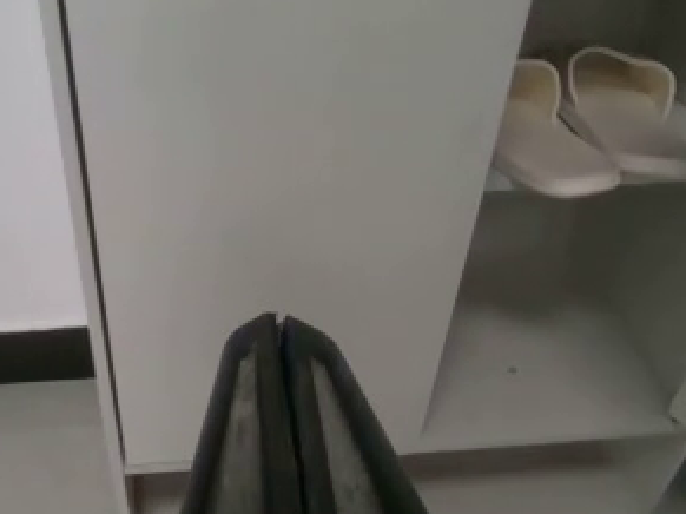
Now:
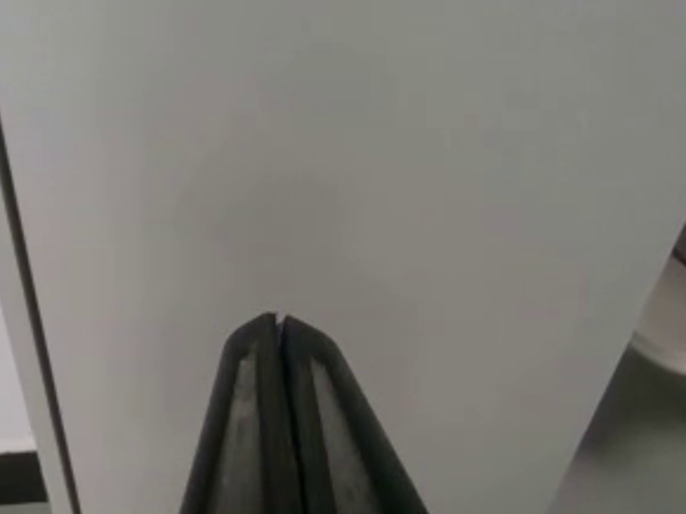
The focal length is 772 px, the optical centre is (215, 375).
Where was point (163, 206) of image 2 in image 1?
[178, 17]
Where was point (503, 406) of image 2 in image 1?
[413, 195]
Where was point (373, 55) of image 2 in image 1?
out of view
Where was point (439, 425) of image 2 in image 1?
[369, 209]
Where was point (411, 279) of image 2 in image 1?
[340, 82]
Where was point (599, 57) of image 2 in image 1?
out of view
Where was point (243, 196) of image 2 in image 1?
[229, 12]
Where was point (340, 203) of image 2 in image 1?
[291, 20]
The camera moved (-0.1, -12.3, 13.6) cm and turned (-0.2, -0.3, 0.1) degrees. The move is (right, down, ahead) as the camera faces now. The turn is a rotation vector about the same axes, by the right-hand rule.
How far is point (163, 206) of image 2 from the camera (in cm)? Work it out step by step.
In image 1: (178, 17)
Lens distortion: small
Without the rotation = (178, 17) rotated by (0.2, 0.3, -0.1) degrees = (181, 14)
Disparity in y = 14 − 206 = -192 px
Pixels from centre = 14 − 375 = -361 px
Depth = (focal length × move down − pixels from centre × move ahead) / disparity = (772 × (-12.3) − (-361) × 13.6) / (-192) = (-9495.6 − (-4909.6)) / (-192) = -4586 / (-192) = 23.9 cm
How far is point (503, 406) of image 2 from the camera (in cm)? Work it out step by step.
In image 1: (413, 195)
Lens distortion: small
Without the rotation = (413, 195) rotated by (0.2, 0.3, -0.1) degrees = (417, 192)
Disparity in y = 192 − 406 = -214 px
Pixels from centre = 192 − 375 = -183 px
Depth = (focal length × move down − pixels from centre × move ahead) / disparity = (772 × (-12.3) − (-183) × 13.6) / (-214) = (-9495.6 − (-2488.8)) / (-214) = -7006.8 / (-214) = 32.7 cm
